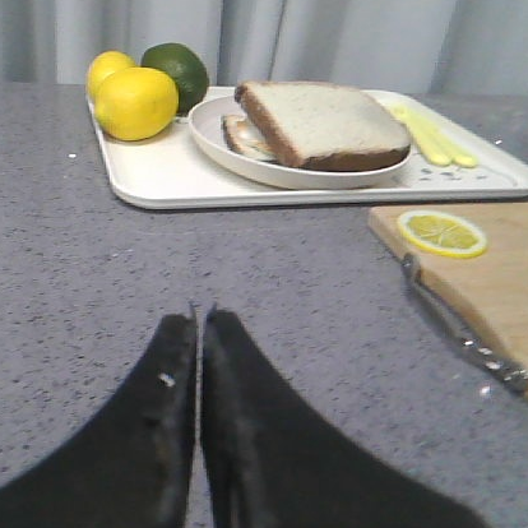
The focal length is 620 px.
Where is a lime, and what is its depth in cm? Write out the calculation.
Position in the image: (172, 58)
Opposite edges: (157, 45), (199, 99)
Size in the image = sqrt((199 - 157)^2 + (99 - 45)^2) = 68 px
Physical size: about 6.8 cm
Distance = focal length * physical size / size in the image = 620 * 6.8 / 68 = 62.0 cm
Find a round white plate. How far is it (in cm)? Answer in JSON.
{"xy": [205, 115], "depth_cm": 59.0}
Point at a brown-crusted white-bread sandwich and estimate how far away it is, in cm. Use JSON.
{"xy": [319, 126], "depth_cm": 50.5}
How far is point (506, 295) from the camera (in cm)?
37.1
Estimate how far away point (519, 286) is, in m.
0.38
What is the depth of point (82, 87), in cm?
69.2
